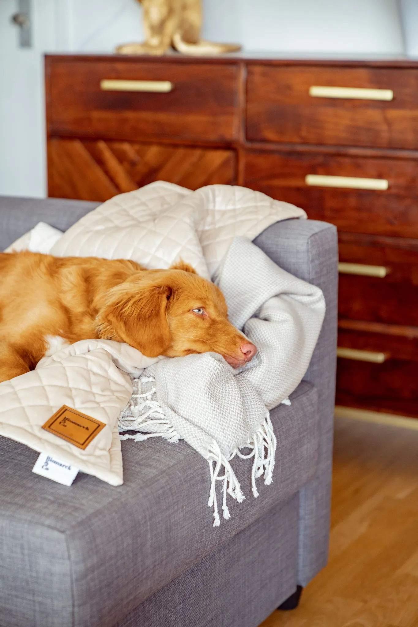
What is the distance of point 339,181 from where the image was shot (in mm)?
2678

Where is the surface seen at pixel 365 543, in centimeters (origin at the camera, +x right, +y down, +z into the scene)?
(45, 66, 216)

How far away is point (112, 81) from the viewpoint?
2.94 metres

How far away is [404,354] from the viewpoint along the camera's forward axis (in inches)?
107

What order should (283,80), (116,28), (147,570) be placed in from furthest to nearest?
(116,28) → (283,80) → (147,570)

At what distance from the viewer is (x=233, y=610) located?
5.20 feet

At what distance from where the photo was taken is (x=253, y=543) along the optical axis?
5.29ft

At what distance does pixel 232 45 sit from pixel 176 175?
76 cm

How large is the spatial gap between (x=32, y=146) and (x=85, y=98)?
109 centimetres

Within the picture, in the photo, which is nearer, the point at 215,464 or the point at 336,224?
the point at 215,464

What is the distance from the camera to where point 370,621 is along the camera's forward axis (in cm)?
180

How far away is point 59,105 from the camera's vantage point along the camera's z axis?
122 inches

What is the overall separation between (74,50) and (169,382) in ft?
9.37

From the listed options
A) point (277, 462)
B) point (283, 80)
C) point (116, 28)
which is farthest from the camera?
point (116, 28)

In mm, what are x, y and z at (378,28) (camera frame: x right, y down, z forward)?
(712, -1201, 3158)

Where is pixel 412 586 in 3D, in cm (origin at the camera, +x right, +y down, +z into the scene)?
(52, 70, 194)

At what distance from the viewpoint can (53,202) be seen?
84.2 inches

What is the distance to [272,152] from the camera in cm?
278

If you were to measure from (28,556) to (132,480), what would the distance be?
0.21m

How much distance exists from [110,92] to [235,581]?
2.06 m

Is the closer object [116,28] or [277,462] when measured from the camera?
[277,462]

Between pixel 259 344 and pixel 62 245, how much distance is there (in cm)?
60

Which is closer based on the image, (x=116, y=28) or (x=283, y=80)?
(x=283, y=80)
